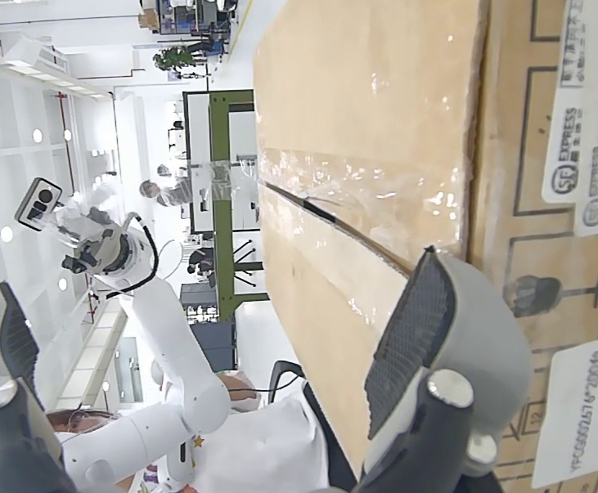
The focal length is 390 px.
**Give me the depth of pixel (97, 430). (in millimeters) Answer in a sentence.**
The z-distance from the camera to pixel (97, 430) is 555 millimeters.

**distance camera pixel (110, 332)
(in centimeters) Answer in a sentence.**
Pixel (110, 332) has a depth from the camera of 591.6 centimeters.

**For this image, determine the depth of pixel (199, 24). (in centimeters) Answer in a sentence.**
Pixel (199, 24) sits 510.4 centimeters from the camera.

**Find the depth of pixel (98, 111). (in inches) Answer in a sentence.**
Pixel (98, 111) is at a depth of 241.9 inches.

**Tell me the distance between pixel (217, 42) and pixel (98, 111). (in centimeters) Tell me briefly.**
Straight-line distance, pixel (217, 42) to pixel (98, 111): 243.5 centimeters.

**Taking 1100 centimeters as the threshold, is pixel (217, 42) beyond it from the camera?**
Nope.

